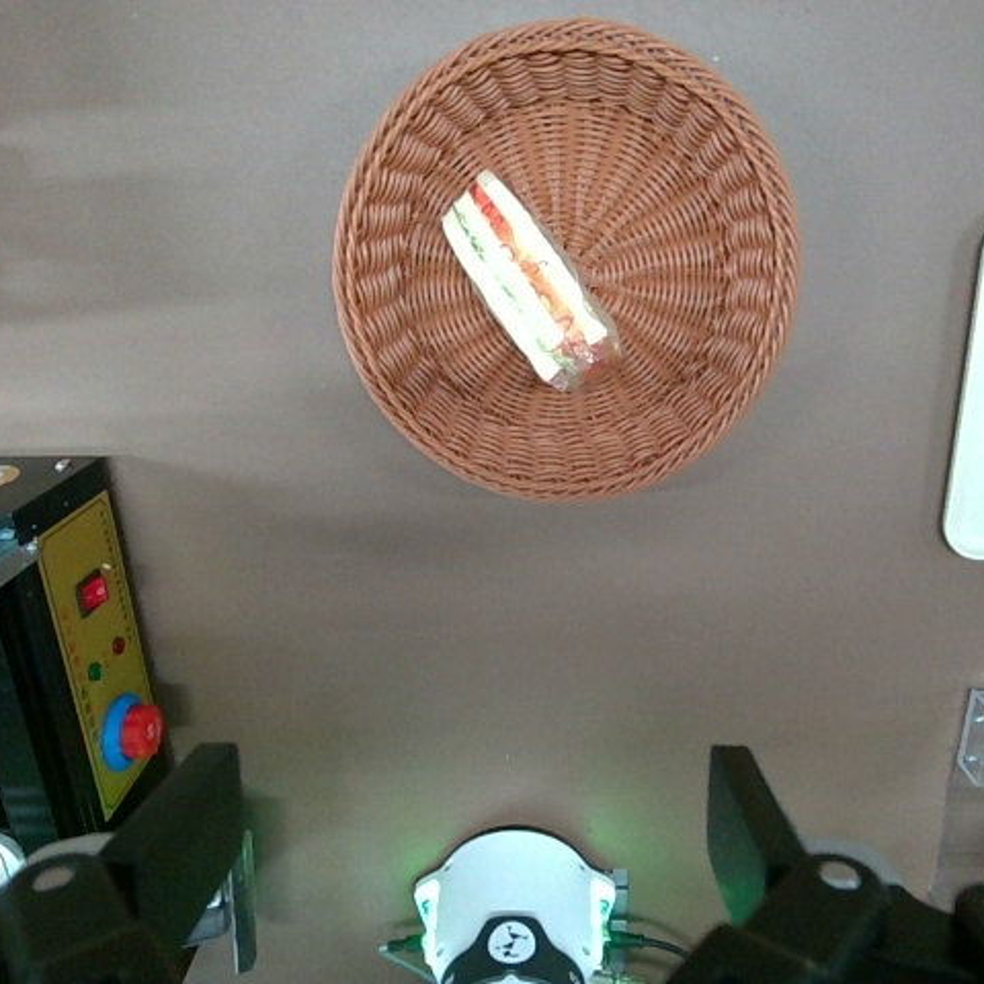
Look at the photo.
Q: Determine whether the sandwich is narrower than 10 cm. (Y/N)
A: Y
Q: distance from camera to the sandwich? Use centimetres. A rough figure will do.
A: 47
